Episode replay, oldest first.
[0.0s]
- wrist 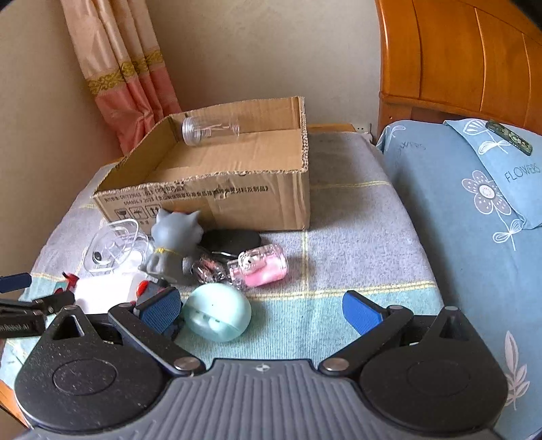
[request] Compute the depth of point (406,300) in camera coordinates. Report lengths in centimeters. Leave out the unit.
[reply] 19.3
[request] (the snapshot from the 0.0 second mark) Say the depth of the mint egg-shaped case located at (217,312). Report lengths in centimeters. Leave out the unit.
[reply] 19.3
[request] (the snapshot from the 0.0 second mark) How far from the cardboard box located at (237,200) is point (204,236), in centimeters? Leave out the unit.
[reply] 5.9
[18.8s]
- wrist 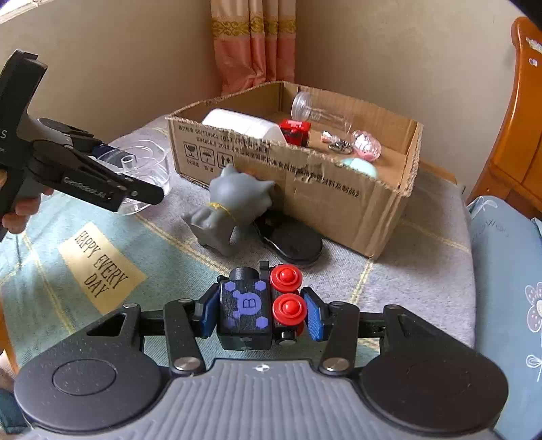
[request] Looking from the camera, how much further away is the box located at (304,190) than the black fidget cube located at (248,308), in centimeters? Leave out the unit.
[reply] 8.5
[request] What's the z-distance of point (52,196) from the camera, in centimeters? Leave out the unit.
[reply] 27.0
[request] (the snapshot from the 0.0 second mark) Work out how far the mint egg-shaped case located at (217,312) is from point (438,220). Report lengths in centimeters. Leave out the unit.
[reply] 41.3
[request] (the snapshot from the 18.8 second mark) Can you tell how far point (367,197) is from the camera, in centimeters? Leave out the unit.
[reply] 17.3
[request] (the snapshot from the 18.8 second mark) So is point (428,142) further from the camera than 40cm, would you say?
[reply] yes
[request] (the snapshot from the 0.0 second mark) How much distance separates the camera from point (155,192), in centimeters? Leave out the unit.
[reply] 23.9
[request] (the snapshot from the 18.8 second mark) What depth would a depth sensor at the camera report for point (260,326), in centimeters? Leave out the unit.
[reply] 11.2
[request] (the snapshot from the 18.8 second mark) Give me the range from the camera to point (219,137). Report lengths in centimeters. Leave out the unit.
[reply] 21.7
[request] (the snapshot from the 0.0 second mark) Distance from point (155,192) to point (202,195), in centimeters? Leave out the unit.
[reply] 5.1
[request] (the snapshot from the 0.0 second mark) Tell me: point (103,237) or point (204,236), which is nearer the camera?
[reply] point (204,236)
